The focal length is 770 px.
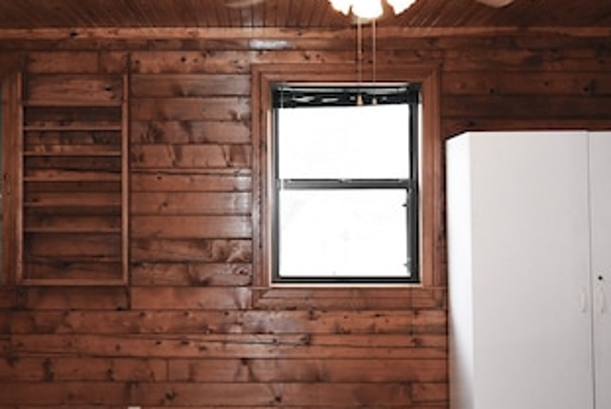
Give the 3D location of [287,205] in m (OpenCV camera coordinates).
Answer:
(-0.11, 0.00, 4.77)

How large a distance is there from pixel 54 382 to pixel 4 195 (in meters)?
1.16

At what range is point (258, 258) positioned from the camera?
4.62 meters

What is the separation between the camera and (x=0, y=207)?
451 cm

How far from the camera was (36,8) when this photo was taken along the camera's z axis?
4075 mm

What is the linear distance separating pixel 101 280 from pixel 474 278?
2148mm

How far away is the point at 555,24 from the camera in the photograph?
15.1 feet

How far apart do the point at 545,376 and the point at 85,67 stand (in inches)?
124

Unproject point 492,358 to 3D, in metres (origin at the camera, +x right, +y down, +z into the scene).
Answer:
(0.97, 0.81, 4.15)

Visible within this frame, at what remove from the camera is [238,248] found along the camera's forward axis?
182 inches

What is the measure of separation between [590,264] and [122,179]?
8.71 feet

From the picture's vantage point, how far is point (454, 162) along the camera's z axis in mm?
4439

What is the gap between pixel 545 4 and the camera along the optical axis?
165 inches

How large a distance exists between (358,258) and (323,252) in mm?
219

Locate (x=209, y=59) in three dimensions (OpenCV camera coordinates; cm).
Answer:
(-59, -88, 463)

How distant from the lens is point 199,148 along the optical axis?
462cm

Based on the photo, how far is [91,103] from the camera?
15.0ft

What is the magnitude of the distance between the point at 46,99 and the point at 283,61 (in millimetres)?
1464
